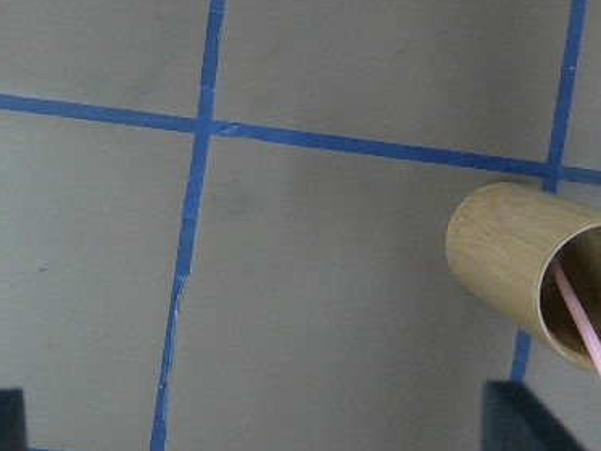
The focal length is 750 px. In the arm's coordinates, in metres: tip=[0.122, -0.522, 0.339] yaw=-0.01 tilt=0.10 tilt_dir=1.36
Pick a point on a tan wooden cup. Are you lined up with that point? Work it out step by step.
Tan wooden cup: at (509, 227)
Going straight down, the gripper lands at: (203, 211)
Error right in the picture ≈ 0.173 m
Error up in the picture ≈ -0.005 m
Picture right, in the arm's axes = (cos(yaw), sin(yaw)) = (cos(-0.01), sin(-0.01)) = (1.000, -0.010)
Picture up, in the arm's axes = (-sin(yaw), cos(yaw)) = (0.010, 1.000)
Move = error right * picture right + error up * picture up = 0.173 * (1.000, -0.010) + (-0.005) * (0.010, 1.000) = (0.173, -0.007) m
Goal = tip + move = (0.122, -0.522) + (0.173, -0.007) = (0.295, -0.529) m
Length of the move = sqrt(0.173^2 + (-0.007)^2) = 0.173 m
Lined up (within 0.02 m)? 0.173 >= 0.02, so no
